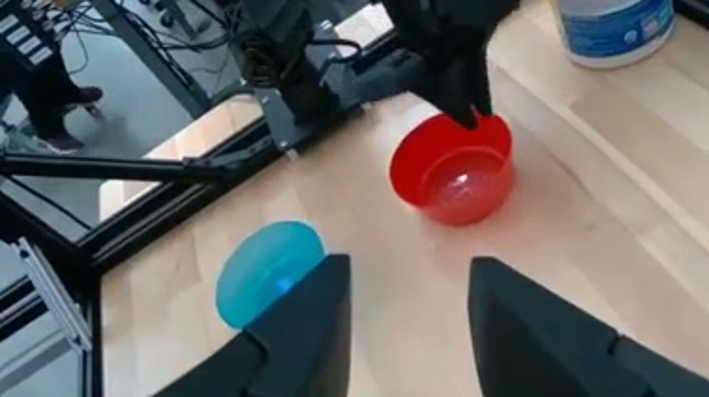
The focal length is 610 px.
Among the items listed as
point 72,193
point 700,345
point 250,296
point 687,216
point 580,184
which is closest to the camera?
point 700,345

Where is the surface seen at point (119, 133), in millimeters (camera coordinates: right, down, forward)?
(-1045, -288, 2700)

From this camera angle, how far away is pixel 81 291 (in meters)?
0.742

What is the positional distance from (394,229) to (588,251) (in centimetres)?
18.3

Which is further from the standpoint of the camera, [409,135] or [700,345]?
[409,135]

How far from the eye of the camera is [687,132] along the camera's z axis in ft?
1.666

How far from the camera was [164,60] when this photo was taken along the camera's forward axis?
6.598 ft

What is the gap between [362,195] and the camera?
25.18 inches

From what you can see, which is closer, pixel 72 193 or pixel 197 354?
pixel 197 354

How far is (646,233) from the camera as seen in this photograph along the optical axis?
0.472m

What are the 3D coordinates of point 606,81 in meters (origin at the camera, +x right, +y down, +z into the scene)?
(0.243, -0.113, 0.581)

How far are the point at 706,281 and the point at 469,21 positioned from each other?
26.0cm

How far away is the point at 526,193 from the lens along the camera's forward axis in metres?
0.546

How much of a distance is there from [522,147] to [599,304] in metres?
0.181

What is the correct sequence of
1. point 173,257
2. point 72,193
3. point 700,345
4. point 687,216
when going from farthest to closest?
1. point 72,193
2. point 173,257
3. point 687,216
4. point 700,345

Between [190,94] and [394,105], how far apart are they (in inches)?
58.75

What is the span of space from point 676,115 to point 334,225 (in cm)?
33.4

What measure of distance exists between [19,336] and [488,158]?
0.620 metres

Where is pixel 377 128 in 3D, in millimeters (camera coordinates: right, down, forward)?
(27, -81, 695)

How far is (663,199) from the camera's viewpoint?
18.94 inches

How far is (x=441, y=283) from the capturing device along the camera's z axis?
53.1 centimetres

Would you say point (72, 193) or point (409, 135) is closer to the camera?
point (409, 135)

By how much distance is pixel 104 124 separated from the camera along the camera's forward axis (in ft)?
9.233
